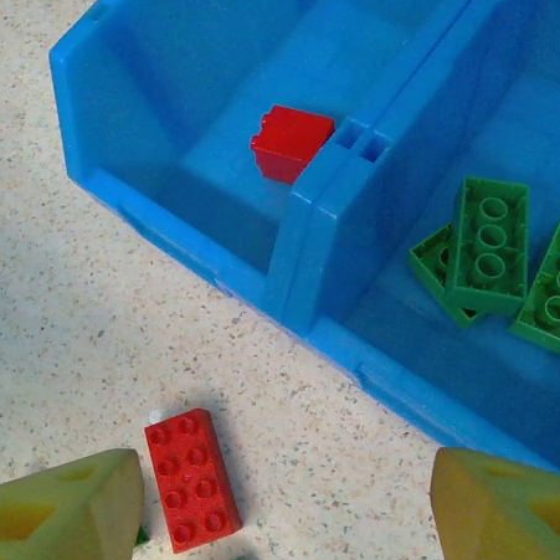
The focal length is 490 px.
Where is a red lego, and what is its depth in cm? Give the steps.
Location: (198, 502)
Edges: (173, 418), (209, 542)
Size in pixels = √((209 − 173)² + (542 − 418)²) = 129 px
Real size ≈ 6.3 cm
Distance = focal length × real size ÷ size in pixels = 490 × 6.3 ÷ 129 = 23.9 cm
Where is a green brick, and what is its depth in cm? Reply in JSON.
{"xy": [559, 312], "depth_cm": 23.8}
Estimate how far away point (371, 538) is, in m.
0.238
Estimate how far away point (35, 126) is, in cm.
36.3
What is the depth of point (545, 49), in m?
0.279
